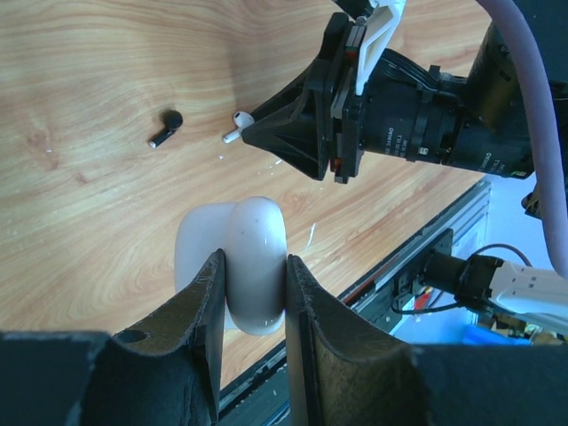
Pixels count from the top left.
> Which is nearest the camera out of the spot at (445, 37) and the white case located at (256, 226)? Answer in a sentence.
Between the spot at (445, 37) and the white case located at (256, 226), the one more in the foreground is the white case located at (256, 226).
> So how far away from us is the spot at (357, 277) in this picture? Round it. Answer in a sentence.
Looking through the camera, the spot at (357, 277) is about 21 inches away.
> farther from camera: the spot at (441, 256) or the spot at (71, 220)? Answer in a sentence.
Measured from the camera, the farther of the spot at (441, 256) and the spot at (71, 220) is the spot at (441, 256).
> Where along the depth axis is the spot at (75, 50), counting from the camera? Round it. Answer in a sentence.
The distance from the camera to the spot at (75, 50) is 9 inches.
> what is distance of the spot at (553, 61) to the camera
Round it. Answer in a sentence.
The picture puts the spot at (553, 61) at a depth of 7 inches.
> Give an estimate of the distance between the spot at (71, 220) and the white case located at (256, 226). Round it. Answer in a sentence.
The actual distance between the spot at (71, 220) and the white case located at (256, 226) is close to 7 inches.
